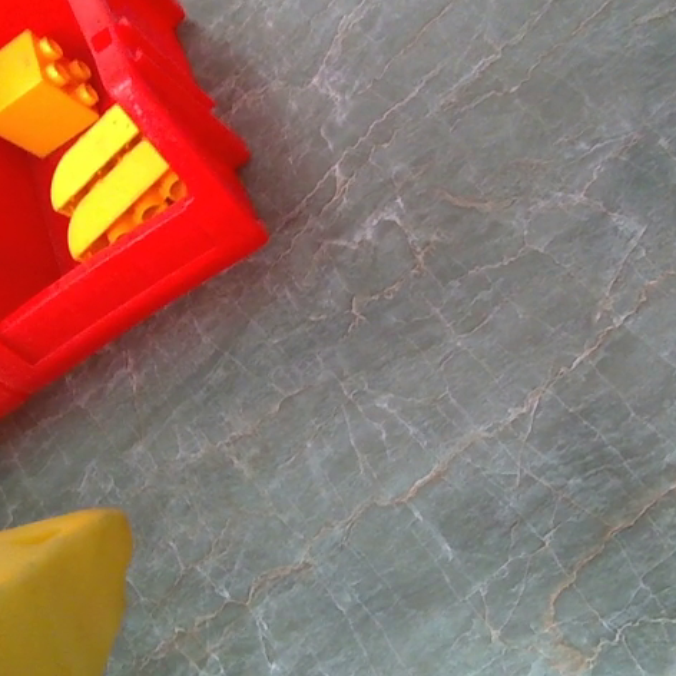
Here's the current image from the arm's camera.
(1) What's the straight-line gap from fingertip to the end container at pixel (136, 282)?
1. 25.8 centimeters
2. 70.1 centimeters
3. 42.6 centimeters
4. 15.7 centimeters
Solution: 4
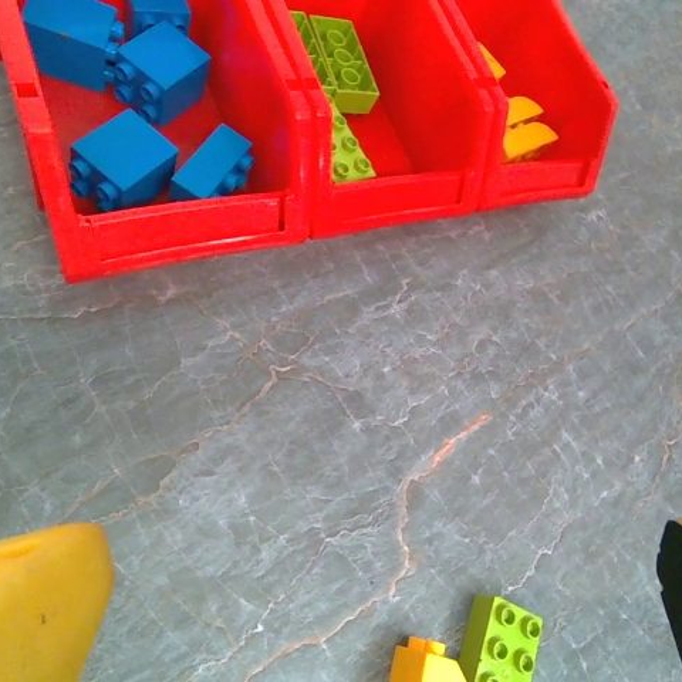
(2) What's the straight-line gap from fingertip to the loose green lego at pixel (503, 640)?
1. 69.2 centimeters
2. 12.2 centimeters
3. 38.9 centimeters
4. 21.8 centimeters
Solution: 4
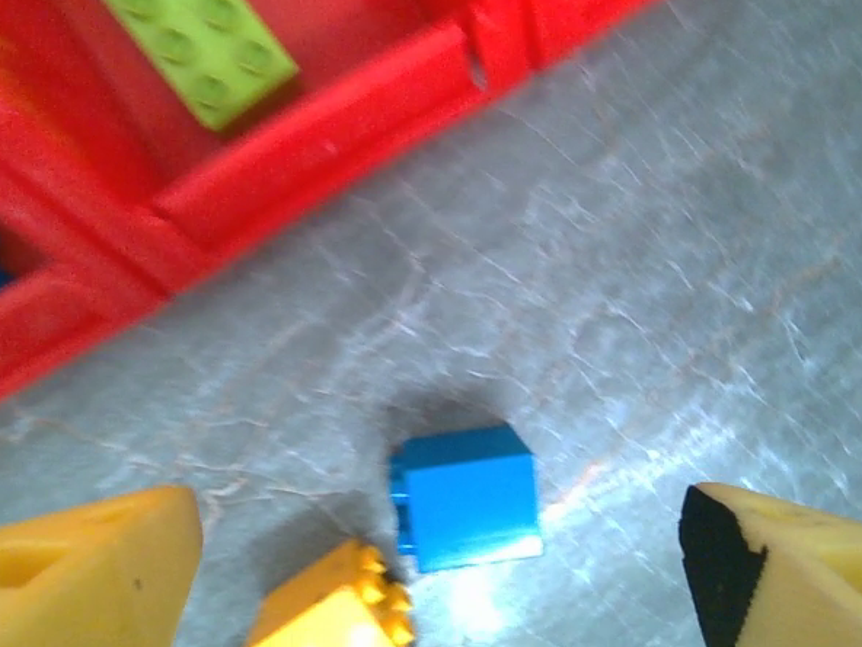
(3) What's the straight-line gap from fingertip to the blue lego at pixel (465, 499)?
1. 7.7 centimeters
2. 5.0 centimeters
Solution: 1
